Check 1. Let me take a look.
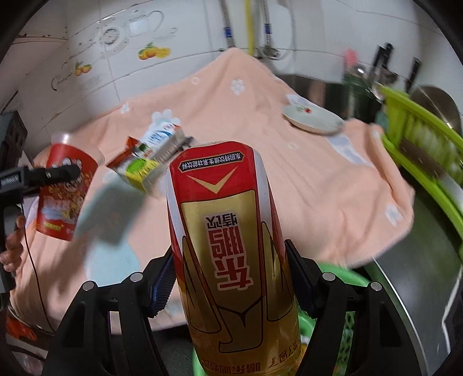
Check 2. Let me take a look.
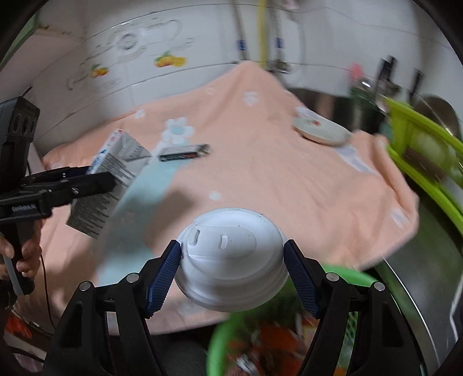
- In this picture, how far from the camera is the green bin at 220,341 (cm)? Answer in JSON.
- {"result_cm": 15.9}
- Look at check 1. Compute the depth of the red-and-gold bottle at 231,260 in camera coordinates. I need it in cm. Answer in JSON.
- {"result_cm": 8.1}
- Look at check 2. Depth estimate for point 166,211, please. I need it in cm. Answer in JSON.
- {"result_cm": 28.6}
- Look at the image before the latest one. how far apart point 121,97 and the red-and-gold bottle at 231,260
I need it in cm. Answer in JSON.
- {"result_cm": 59.4}
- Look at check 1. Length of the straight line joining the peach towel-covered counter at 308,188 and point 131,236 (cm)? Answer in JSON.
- {"result_cm": 28.5}
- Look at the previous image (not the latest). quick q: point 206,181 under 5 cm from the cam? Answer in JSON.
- {"result": false}
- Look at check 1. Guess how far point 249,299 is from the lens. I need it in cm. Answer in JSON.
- {"result_cm": 7.8}
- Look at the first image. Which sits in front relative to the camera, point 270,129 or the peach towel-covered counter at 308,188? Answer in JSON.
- {"result": "peach towel-covered counter at 308,188"}
